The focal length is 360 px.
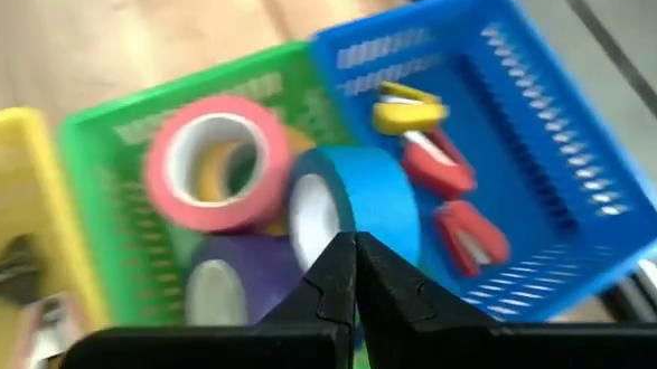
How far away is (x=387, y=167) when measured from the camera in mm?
126

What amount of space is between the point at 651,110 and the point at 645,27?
1.050 feet

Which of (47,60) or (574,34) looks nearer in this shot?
(47,60)

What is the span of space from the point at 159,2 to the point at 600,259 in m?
0.28

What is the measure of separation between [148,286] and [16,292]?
2.89 inches

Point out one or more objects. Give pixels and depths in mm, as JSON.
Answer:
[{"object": "tape", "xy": [353, 210], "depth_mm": 111}]

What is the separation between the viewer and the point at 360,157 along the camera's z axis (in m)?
0.13

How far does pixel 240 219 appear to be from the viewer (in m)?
0.14

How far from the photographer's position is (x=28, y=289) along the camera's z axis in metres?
0.17

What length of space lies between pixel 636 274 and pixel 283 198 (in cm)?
19.3

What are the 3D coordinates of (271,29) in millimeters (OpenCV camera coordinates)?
(-37, -100, 233)

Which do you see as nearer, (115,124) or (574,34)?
(115,124)

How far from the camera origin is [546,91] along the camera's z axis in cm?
18.6

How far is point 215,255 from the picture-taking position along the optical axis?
14.1cm

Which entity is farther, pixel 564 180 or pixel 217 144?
pixel 564 180

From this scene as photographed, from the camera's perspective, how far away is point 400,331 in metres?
0.07

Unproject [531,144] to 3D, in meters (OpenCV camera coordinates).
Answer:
(0.113, -0.022, 0.203)

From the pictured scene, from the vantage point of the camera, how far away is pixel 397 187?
0.398ft
